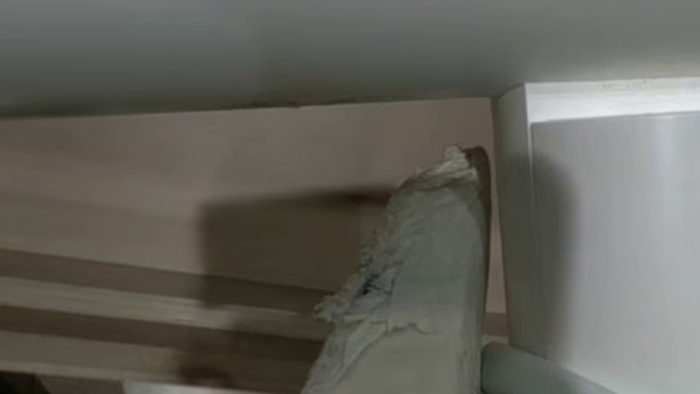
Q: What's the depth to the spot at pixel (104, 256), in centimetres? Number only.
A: 70
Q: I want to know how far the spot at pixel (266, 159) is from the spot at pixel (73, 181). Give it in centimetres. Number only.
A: 14
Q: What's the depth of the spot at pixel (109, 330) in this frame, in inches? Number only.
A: 23
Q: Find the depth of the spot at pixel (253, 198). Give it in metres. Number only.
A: 0.71
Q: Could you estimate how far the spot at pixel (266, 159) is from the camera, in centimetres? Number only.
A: 71
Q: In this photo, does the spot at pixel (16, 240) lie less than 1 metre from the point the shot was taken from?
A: Yes.
